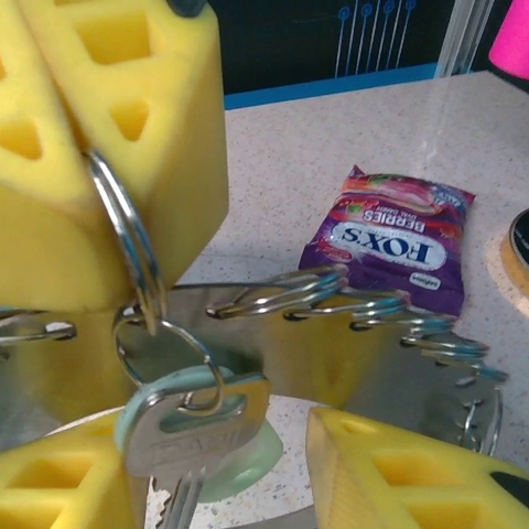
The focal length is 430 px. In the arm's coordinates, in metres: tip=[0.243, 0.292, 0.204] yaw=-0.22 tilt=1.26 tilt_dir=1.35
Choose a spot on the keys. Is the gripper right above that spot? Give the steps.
Keys: pixel (189, 435)
Spot straight below the gripper: (229, 429)
Offset right in the picture ≈ -0.007 m
Offset up in the picture ≈ -0.007 m
Picture right, in the arm's axes = (cos(yaw), sin(yaw)) = (cos(-0.22), sin(-0.22)) = (0.976, -0.218)
Picture up, in the arm's axes = (-sin(yaw), cos(yaw)) = (0.218, 0.976)
Move = offset right * picture right + offset up * picture up = -0.007 * (0.976, -0.218) + (-0.007) * (0.218, 0.976) = (-0.008, -0.005) m
Target = tip + move = (0.243, 0.292) + (-0.008, -0.005) = (0.235, 0.287) m
Distance to move = sqrt((-0.008)^2 + (-0.005)^2) = 0.009 m
Lined up (within 0.02 m)? 0.009 < 0.02, so yes
